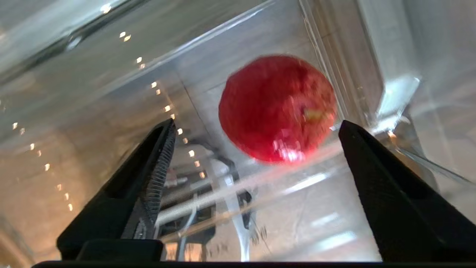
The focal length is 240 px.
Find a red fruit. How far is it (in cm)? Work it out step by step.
Pixel: (276, 108)
Endpoints: (243, 151), (310, 64)
Span in pixels = sqrt((310 - 243)**2 + (151 - 64)**2) = 110 px
Actual span ~ 6.6 cm
Depth = focal length * actual span / span in pixels = 240 * 6.6 / 110 = 14.4 cm
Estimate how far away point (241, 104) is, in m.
0.141
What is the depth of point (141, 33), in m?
0.254
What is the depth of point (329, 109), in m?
0.144
